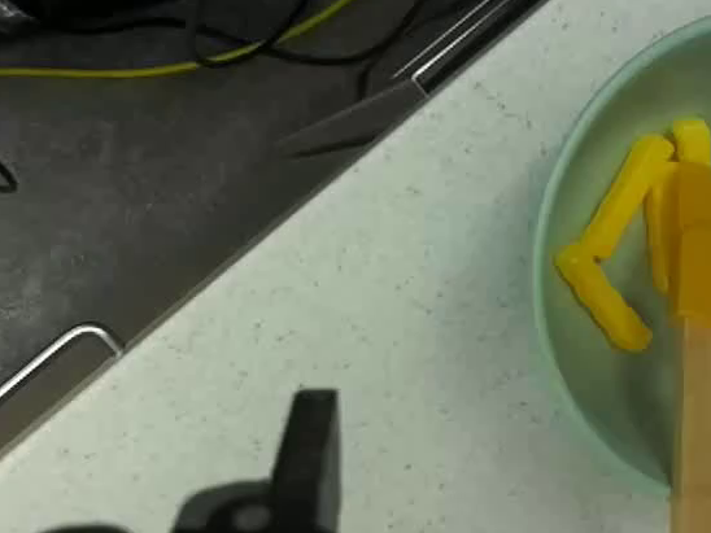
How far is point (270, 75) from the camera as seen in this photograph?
135.3cm

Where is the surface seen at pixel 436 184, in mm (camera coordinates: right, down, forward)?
(34, -33, 390)

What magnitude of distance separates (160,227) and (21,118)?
0.227 metres

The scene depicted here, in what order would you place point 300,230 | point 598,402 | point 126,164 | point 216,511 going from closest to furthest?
point 216,511 < point 598,402 < point 300,230 < point 126,164

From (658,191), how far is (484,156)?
73 millimetres

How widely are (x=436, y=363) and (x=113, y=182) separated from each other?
1009 millimetres

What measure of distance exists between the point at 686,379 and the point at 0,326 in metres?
1.148

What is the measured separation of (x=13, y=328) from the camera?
131.6 centimetres

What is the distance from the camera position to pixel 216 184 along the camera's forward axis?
1.347 meters

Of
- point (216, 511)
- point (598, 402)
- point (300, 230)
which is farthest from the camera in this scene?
point (300, 230)

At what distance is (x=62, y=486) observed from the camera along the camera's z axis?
369 millimetres

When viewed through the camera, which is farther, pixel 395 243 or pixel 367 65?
pixel 367 65

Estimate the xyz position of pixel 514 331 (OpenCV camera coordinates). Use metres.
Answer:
(0.068, 0.028, 0.401)

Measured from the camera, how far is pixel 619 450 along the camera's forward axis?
1.035 feet

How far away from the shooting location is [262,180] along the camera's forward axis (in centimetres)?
135.9

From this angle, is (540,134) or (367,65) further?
(367,65)

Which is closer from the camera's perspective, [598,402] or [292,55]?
[598,402]

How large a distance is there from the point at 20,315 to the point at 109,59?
36.8 cm

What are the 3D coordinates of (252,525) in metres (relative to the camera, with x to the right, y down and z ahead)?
(-0.012, 0.031, 0.113)

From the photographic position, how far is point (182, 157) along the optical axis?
52.64 inches

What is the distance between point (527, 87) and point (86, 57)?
3.359 feet

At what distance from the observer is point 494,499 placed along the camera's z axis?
40.3 cm

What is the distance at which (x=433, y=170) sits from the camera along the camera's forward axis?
390 millimetres
